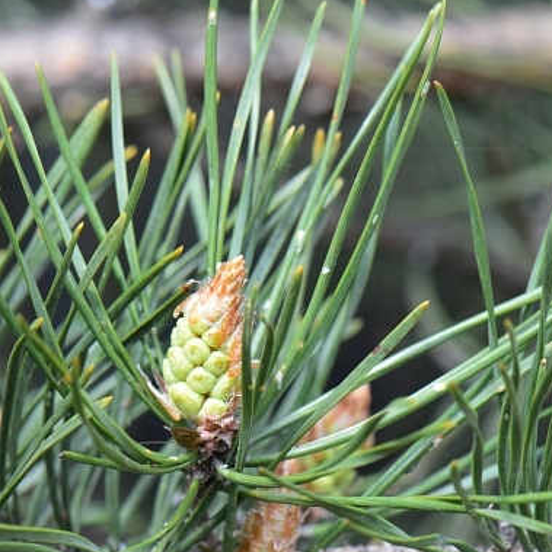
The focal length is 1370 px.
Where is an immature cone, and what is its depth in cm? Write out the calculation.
Pixel: (207, 357)
Edge pixels: (192, 446), (222, 264)
Span in the image = sqrt((222 - 192)^2 + (446 - 264)^2) = 184 px
Physical span ≈ 2.8 cm
Distance = focal length * physical span / span in the image = 1370 * 2.8 / 184 = 20.8 cm
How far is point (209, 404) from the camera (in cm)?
20.9
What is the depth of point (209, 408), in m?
0.209
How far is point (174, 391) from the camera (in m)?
0.209
